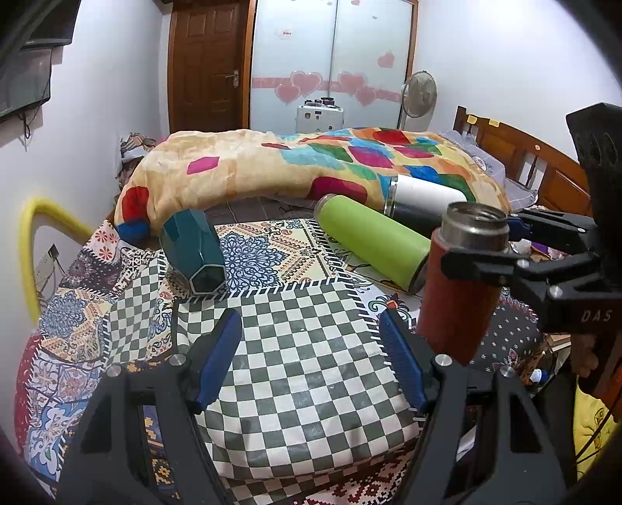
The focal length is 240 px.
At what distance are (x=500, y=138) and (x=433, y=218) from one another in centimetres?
143.1

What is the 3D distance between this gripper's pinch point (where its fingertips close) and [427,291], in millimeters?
79

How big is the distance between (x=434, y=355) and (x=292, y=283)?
0.685 ft

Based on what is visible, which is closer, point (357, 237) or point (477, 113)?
point (357, 237)

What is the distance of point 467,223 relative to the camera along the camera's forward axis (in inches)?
4.57

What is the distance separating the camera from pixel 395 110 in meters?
2.00

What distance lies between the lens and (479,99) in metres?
1.12

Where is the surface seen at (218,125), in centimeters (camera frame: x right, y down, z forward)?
(-104.9, -139.6, 227.6)

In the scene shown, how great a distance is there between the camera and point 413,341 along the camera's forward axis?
8.5 centimetres

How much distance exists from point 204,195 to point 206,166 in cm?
10.3

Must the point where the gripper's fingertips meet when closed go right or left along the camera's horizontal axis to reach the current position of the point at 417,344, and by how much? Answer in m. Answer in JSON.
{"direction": "right", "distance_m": 0.042}

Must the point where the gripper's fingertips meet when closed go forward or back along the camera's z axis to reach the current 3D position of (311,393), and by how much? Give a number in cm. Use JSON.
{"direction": "forward", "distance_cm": 3.8}

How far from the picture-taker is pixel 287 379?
0.18m

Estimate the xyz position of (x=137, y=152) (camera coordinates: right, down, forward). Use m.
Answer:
(-1.275, -0.714, 1.295)

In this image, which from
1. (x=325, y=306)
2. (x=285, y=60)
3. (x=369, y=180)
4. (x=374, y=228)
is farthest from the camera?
(x=285, y=60)

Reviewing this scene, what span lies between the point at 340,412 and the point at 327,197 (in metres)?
0.27

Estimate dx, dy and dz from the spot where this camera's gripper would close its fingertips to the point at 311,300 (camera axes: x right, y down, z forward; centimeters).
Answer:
(0.0, 1.9, 12.4)

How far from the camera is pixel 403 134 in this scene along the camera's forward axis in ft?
3.54

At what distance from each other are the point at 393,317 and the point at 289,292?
171 mm

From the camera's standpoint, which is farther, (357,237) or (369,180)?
(369,180)

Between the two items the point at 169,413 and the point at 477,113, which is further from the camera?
the point at 477,113

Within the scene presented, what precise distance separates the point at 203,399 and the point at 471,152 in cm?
152.7

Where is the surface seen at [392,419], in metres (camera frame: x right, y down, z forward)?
(0.064, 0.135, 0.147)

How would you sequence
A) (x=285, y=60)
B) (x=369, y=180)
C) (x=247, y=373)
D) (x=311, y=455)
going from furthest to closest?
(x=285, y=60) > (x=369, y=180) > (x=247, y=373) > (x=311, y=455)

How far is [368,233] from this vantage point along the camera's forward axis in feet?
0.91

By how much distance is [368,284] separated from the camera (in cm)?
27.8

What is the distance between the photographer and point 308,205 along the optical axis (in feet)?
2.02
